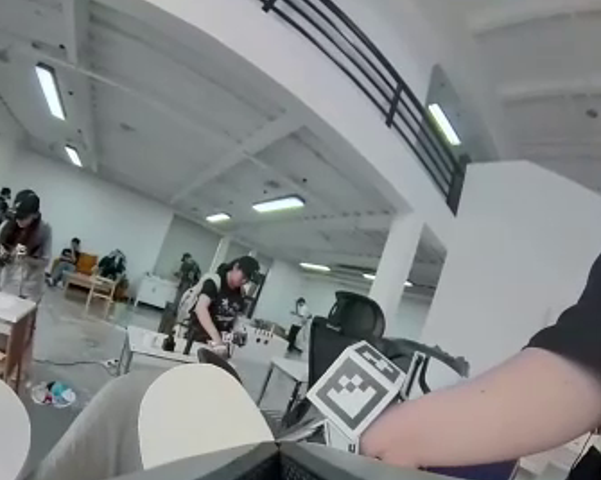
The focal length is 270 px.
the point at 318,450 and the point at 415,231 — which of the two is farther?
the point at 415,231

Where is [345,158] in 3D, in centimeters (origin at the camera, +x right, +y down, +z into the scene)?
(38.6, -71.0, 239.4)

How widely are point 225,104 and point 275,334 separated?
3811 mm

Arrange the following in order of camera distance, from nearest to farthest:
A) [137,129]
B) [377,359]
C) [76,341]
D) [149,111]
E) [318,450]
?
[318,450], [377,359], [76,341], [149,111], [137,129]

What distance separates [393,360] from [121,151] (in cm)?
509.8

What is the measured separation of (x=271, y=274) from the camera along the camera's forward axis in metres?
5.134

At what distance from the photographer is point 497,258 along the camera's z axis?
8.922 ft

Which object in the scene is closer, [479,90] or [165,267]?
[479,90]

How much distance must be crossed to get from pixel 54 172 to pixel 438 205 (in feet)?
21.504

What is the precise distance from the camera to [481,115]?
12.648ft

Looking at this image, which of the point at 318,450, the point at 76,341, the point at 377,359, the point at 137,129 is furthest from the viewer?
the point at 137,129

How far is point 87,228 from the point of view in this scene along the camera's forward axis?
4.599m

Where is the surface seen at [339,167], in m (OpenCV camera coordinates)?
(0.445, -0.827, 3.139)

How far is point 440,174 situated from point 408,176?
1.118 meters

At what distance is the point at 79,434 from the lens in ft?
0.911

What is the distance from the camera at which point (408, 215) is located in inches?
112.48

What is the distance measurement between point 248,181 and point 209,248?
6.309 feet

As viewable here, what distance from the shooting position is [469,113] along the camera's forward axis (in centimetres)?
383.0

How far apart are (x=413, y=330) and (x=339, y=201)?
8.044 ft

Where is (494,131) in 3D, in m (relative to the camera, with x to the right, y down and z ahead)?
(3.071, -1.869, 3.971)

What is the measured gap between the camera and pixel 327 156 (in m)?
3.031

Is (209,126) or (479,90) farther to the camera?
(479,90)

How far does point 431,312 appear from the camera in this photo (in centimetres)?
297.2
